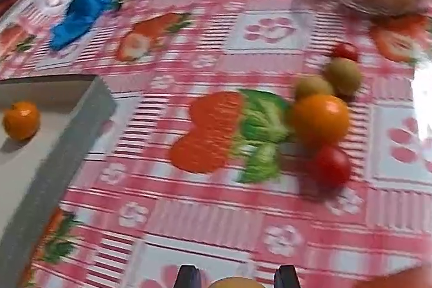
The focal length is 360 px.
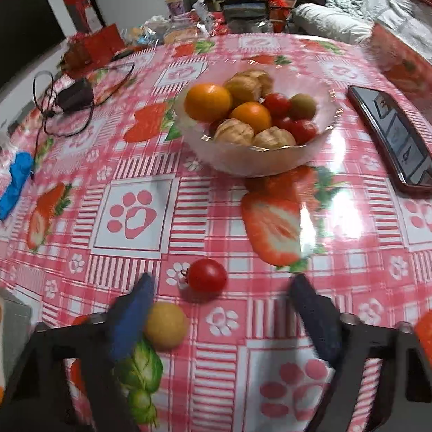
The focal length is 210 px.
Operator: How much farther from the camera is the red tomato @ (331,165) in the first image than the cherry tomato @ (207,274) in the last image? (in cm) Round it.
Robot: 8 cm
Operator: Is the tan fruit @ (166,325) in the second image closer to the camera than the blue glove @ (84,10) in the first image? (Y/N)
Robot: Y
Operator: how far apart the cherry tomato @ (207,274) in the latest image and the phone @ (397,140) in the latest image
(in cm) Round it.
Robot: about 21 cm
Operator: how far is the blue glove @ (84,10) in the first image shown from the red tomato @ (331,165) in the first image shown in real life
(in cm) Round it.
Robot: about 38 cm
